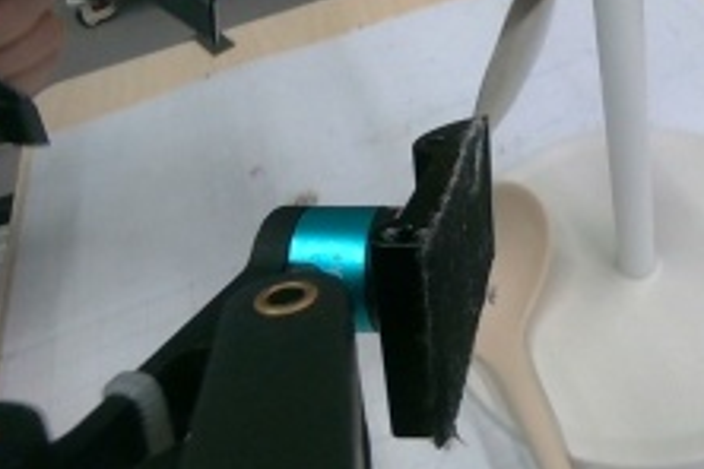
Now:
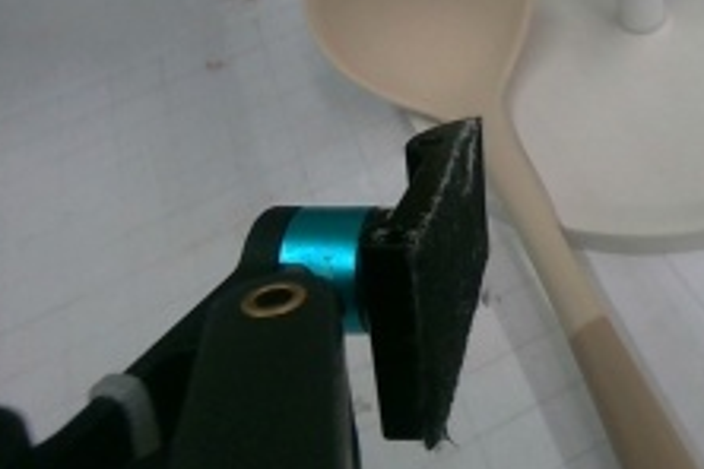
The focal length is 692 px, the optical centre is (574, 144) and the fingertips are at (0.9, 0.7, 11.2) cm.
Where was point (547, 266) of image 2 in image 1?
out of view
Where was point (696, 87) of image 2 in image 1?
[680, 330]
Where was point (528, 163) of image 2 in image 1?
[542, 394]
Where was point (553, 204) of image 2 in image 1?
[562, 432]
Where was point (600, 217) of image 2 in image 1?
[601, 448]
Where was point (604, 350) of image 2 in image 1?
out of view
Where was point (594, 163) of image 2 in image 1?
[596, 396]
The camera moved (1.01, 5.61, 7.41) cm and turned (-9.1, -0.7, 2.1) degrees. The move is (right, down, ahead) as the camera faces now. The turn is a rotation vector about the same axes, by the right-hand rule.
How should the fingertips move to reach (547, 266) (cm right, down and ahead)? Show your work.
Same point in image 1: out of view, so can't triangulate
Depth by eye ≈ 21.7 cm
Right of the camera = (x − centre x) × depth / focal length = (547 − 574) × 21.7 / 692 = -0.8 cm
Down from the camera = (y − centre y) × depth / focal length = (266 − 144) × 21.7 / 692 = 3.8 cm
From the fingertips = (right, down, depth) − fingertips = (-0.8, 3.8, 21.7) − (0.9, 0.7, 11.2) = (-1.7, 3.1, 10.5) cm
Between the fingers? no
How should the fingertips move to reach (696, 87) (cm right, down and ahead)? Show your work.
Same point in image 1: (680, 330)
Lens distortion: small
Corrected for the turn = (680, 330) rotated by (9.1, 0.7, -2.1) degrees = (690, 212)
Disparity in y = 212 − 87 = 125 px
Pixels from centre = 212 − 144 = 68 px
Depth = (focal length × move down − pixels from centre × move ahead) / disparity = (692 × 5.61 − 68 × 7.41) / 125 = (3882.12 − 503.88) / 125 = 3378.24 / 125 = 27.0 cm
Right of the camera = (x − centre x) × depth / focal length = (696 − 574) × 27.0 / 692 = 4.8 cm
Down from the camera = (y − centre y) × depth / focal length = (87 − 144) × 27.0 / 692 = -2.2 cm
From the fingertips = (right, down, depth) − fingertips = (4.8, -2.2, 27.0) − (0.9, 0.7, 11.2) = (3.9, -2.9, 15.8) cm
Between the fingers? no
